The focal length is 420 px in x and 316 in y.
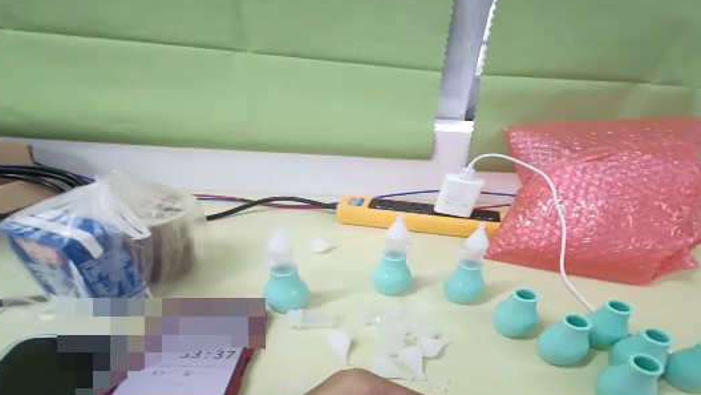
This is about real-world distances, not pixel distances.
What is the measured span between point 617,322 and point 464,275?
133 millimetres

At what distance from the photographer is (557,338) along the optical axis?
29.2cm

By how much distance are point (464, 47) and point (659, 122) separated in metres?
0.270

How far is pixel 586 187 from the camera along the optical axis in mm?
427

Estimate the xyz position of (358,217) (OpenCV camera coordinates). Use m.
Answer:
(0.012, 0.034, 0.525)

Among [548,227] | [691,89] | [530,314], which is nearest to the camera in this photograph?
[530,314]

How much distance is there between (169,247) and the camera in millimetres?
374

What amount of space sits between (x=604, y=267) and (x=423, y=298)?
19.8 centimetres

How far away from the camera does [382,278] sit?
1.255 ft

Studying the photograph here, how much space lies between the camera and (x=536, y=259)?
0.428 metres

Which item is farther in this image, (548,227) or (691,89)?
(691,89)

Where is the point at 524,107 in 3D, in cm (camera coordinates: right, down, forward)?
(21.8, -14.7, 53.5)

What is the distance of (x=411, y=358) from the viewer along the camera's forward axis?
0.971 ft

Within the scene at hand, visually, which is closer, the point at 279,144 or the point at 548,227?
the point at 548,227

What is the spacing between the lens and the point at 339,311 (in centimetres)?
35.9

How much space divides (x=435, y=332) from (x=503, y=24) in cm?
45.3

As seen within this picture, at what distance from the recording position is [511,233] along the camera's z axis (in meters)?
0.448

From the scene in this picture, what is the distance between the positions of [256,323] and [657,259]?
0.401m

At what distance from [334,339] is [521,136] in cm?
39.1

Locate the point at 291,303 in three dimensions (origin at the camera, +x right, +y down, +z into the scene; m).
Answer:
(-0.051, 0.119, 0.356)

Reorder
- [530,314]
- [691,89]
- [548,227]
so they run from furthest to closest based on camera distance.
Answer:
1. [691,89]
2. [548,227]
3. [530,314]

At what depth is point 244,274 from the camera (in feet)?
1.393
